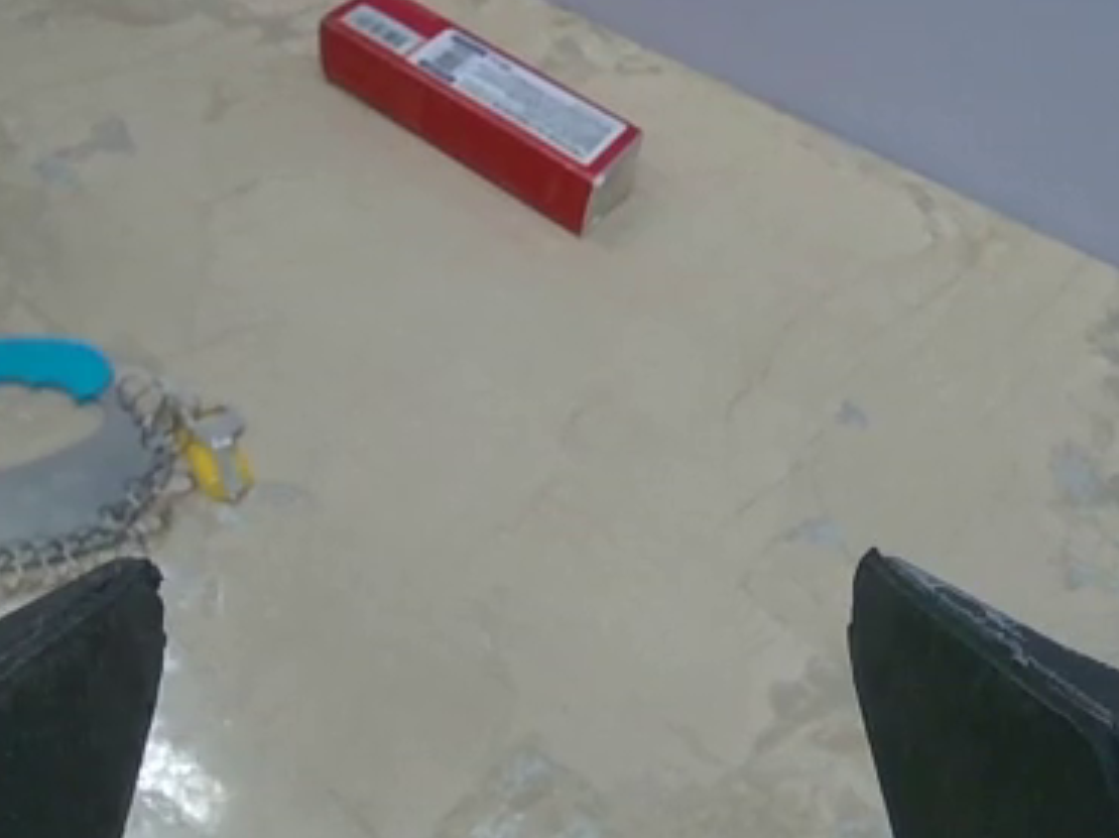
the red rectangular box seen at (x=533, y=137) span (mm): 195
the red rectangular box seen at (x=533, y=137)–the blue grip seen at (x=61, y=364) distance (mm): 258
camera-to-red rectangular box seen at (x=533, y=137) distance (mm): 611
